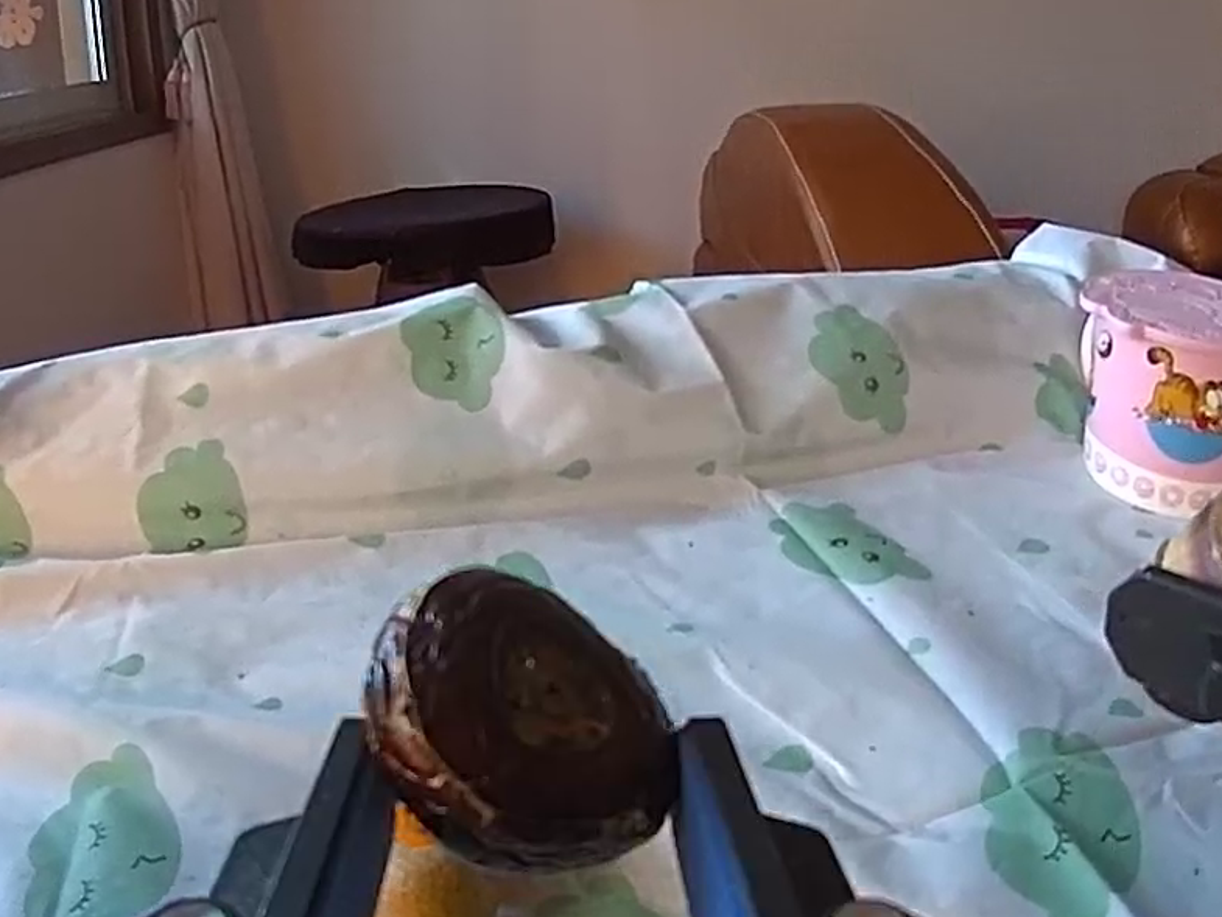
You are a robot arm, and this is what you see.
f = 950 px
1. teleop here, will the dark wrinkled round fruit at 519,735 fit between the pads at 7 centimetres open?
Yes
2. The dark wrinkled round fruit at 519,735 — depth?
10.6 centimetres
